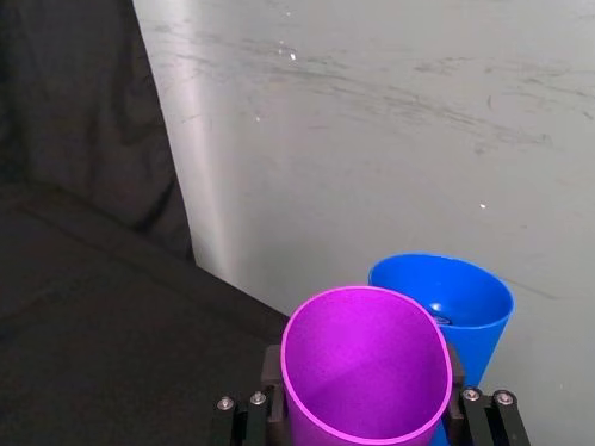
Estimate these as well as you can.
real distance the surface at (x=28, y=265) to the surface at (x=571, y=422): 700 millimeters
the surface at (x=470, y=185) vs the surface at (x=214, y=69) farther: the surface at (x=214, y=69)
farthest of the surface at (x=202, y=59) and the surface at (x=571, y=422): the surface at (x=202, y=59)
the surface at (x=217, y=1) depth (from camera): 754 millimeters
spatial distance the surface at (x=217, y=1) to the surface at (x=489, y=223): 545 millimeters
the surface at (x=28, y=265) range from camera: 546 millimeters
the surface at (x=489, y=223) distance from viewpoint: 567 millimeters
